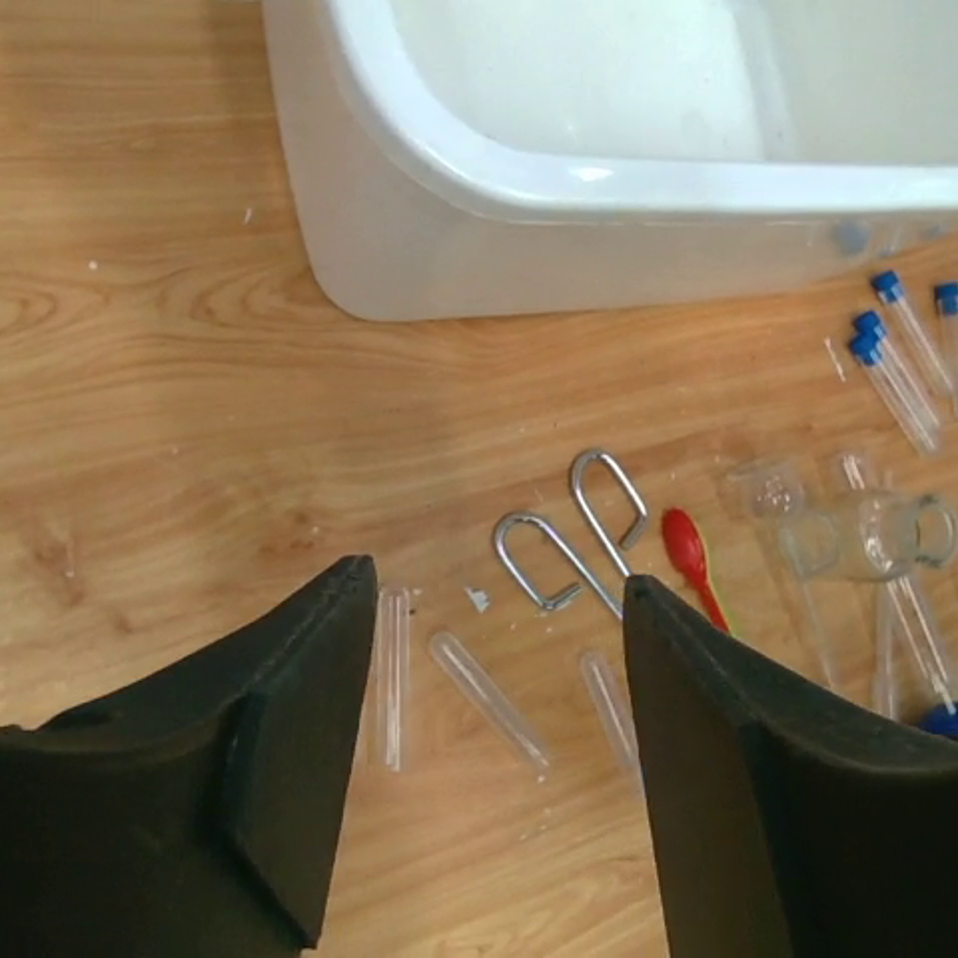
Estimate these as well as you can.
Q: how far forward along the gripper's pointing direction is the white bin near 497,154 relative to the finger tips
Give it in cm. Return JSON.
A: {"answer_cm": 8.5}
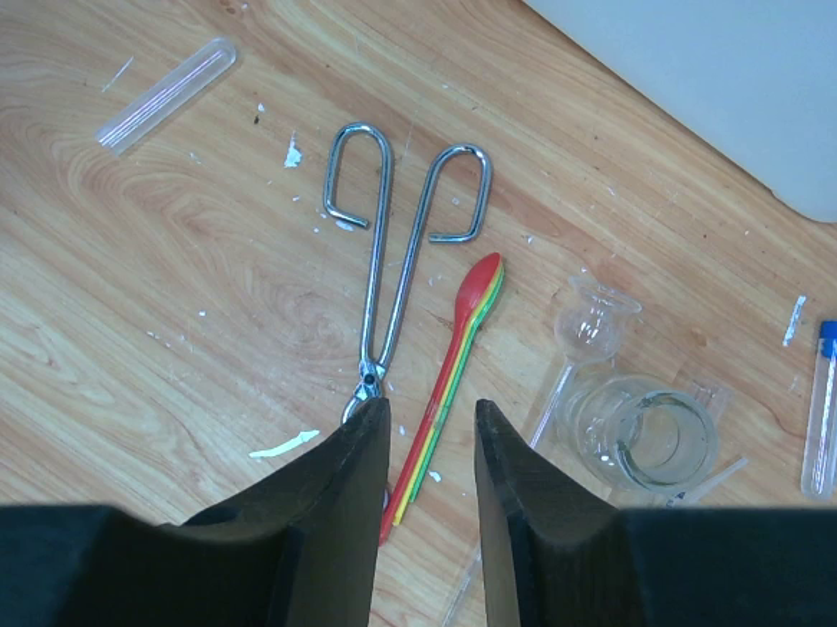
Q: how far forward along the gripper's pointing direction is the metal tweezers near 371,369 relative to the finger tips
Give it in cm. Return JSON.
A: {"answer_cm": 7.5}
